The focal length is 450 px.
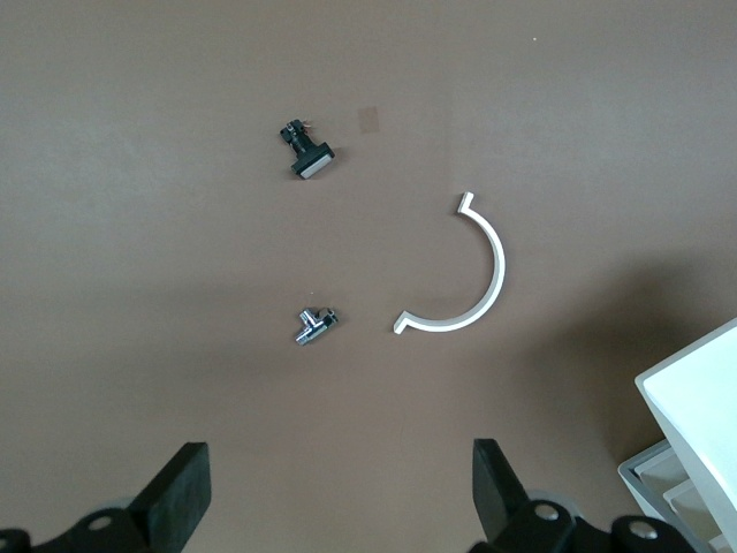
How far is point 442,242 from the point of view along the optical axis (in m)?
0.559

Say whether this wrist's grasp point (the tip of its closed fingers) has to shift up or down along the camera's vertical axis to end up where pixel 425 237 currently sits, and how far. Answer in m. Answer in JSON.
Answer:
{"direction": "up", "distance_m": 0.117}

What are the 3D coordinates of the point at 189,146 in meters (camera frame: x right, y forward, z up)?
(-0.223, 0.543, 0.165)

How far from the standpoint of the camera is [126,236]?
56.2 cm

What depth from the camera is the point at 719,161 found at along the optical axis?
0.538m

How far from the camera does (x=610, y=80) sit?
20.63 inches

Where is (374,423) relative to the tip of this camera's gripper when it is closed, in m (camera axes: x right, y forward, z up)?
(0.014, 0.436, -0.128)

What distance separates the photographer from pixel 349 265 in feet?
1.854

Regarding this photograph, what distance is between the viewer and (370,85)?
52.8 cm

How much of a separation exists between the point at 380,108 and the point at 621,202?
0.317 metres

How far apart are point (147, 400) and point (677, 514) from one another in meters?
0.669

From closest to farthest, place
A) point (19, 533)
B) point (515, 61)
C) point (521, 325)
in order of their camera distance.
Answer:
point (19, 533) < point (515, 61) < point (521, 325)

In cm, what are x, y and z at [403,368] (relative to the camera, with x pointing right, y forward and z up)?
(4.1, 58.7, -11.3)

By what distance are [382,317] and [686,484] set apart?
0.409 m

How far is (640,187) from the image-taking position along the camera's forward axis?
1.786ft

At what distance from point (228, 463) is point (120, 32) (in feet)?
1.841

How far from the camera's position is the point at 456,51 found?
0.521 metres

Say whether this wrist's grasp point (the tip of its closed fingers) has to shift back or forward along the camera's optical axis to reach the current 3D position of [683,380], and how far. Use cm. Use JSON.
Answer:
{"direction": "forward", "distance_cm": 19.9}

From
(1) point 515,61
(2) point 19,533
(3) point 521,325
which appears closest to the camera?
(2) point 19,533

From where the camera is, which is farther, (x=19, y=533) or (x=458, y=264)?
(x=458, y=264)

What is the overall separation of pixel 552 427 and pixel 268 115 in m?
0.544

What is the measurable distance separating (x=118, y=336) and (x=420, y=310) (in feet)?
1.310

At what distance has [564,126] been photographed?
0.534 meters

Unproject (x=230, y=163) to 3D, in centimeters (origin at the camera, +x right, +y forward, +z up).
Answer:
(-17.3, 54.5, 14.5)

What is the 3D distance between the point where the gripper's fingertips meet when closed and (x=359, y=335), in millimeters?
416

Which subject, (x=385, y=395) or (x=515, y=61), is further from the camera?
(x=385, y=395)

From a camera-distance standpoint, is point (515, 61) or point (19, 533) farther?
point (515, 61)
